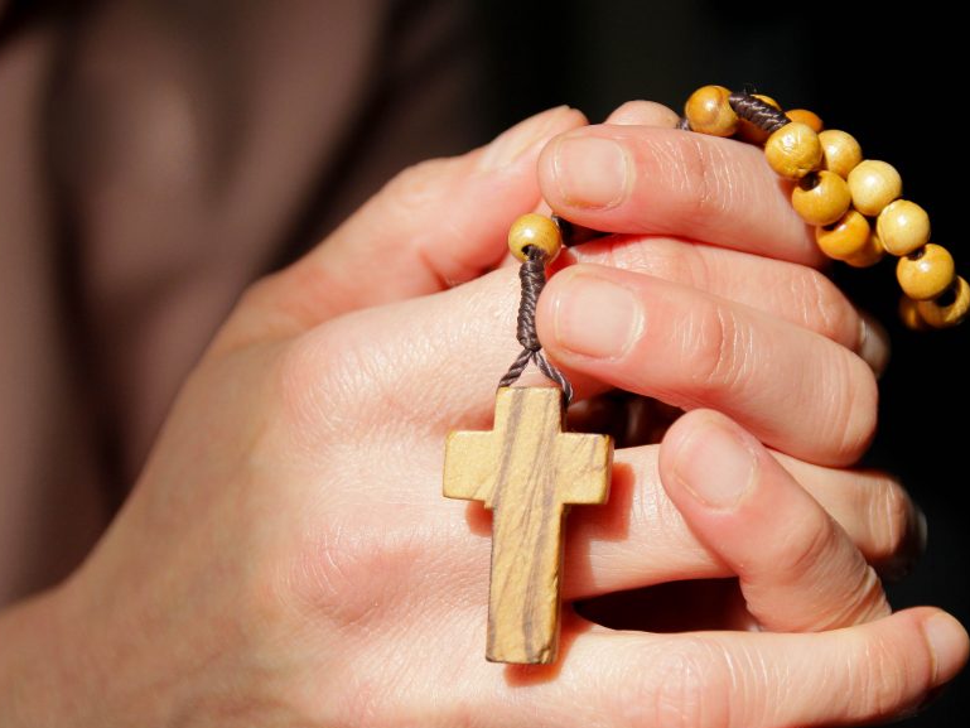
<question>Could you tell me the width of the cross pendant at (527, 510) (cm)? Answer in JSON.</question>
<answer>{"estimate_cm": 2.3}</answer>
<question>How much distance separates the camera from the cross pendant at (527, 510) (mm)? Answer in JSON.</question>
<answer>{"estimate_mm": 191}</answer>
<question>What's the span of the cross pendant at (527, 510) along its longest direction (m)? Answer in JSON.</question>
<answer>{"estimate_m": 0.039}</answer>
